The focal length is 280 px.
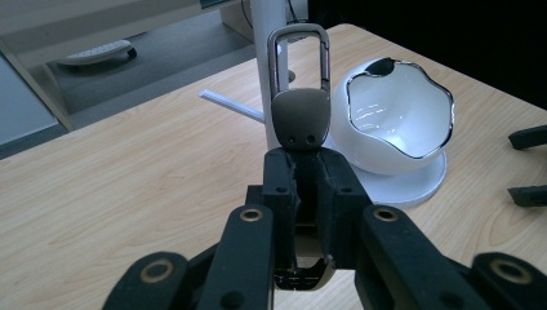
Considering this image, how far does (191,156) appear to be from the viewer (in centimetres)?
38.0

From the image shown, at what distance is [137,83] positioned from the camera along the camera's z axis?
1.560 metres

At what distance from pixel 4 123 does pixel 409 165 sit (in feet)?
5.114

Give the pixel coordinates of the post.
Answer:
[263,66]

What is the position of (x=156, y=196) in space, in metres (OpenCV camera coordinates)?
(-0.142, 0.051, 0.339)

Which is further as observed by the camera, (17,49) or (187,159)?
(17,49)

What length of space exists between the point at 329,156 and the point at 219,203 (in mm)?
240

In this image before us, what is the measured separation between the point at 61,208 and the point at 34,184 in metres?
0.067

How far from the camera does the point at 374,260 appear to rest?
2.59 inches

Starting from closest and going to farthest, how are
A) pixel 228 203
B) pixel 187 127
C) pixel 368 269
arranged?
pixel 368 269 < pixel 228 203 < pixel 187 127

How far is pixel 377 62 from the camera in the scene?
299 mm

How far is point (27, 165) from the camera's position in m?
0.382

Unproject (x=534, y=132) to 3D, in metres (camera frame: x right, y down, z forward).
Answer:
(0.321, -0.028, 0.342)

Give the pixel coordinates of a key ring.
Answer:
(299,116)

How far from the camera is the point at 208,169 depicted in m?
0.364

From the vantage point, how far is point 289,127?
0.379ft

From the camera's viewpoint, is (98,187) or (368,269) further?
(98,187)

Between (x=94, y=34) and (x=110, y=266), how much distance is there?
4.211ft

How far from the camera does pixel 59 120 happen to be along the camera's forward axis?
1270 mm
